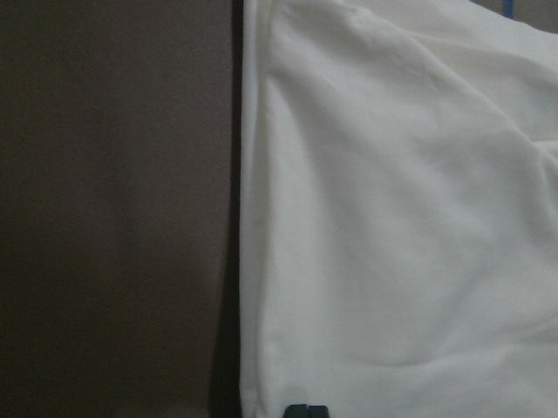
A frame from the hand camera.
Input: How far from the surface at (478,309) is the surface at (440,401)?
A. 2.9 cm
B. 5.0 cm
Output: B.
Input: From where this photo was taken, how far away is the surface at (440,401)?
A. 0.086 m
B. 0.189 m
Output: B.
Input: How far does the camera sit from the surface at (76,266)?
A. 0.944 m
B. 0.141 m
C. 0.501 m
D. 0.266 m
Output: B.
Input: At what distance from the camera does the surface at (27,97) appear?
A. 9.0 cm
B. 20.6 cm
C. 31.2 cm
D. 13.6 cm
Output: D.
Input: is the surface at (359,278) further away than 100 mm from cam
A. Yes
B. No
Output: A.
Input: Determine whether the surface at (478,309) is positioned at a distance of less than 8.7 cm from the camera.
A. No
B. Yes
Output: A.
